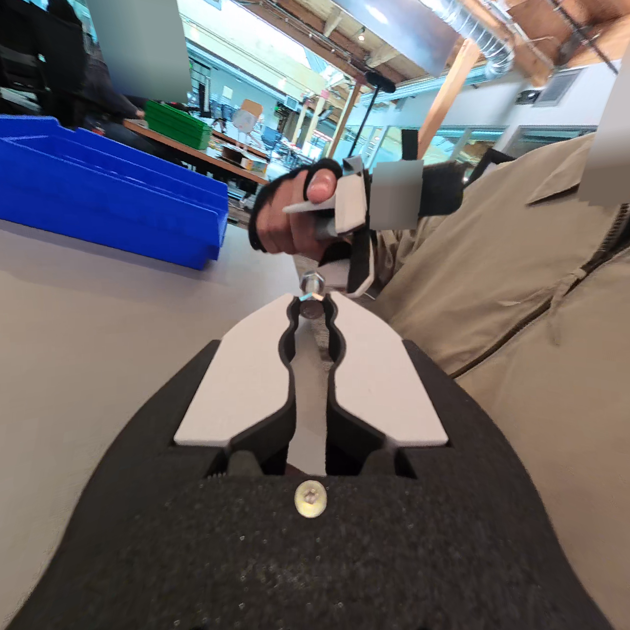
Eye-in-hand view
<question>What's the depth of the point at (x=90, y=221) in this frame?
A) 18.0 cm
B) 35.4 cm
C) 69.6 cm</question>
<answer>B</answer>
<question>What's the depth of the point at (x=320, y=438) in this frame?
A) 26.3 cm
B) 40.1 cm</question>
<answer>A</answer>
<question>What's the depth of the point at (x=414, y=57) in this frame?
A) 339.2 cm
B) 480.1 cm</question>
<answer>A</answer>
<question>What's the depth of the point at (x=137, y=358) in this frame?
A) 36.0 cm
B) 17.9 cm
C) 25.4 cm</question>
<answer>C</answer>
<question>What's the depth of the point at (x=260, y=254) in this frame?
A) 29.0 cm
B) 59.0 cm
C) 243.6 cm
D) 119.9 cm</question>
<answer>B</answer>
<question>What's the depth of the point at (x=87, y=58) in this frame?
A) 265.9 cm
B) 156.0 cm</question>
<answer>B</answer>
